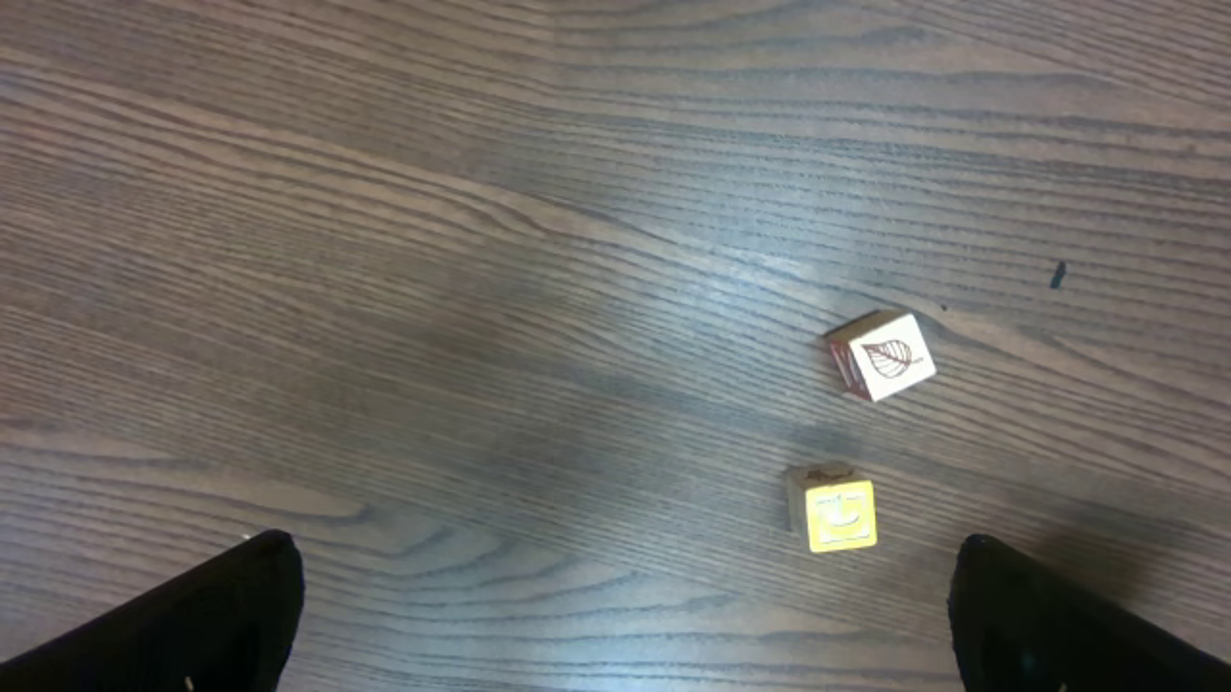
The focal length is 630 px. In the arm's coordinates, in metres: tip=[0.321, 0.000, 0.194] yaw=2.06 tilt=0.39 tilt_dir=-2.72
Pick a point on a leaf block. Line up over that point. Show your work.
Leaf block: at (885, 356)
Where the gripper would land: (604, 391)
Offset right in the image ~ 0.121 m
Offset up in the image ~ 0.021 m
Image right, in the arm's axes = (cos(yaw), sin(yaw)) = (cos(2.06), sin(2.06)) = (-0.470, 0.883)
Image up, in the arm's axes = (-sin(yaw), cos(yaw)) = (-0.883, -0.470)
Move = offset right * image right + offset up * image up = 0.121 * (-0.470, 0.883) + 0.021 * (-0.883, -0.470) = (-0.075, 0.097) m
Target = tip + move = (0.321, 0.000) + (-0.075, 0.097) = (0.246, 0.097) m
Distance to move = sqrt((-0.075)**2 + 0.097**2) = 0.123 m
Lined up before moving (within 0.02 m)? 0.123 >= 0.02, so no
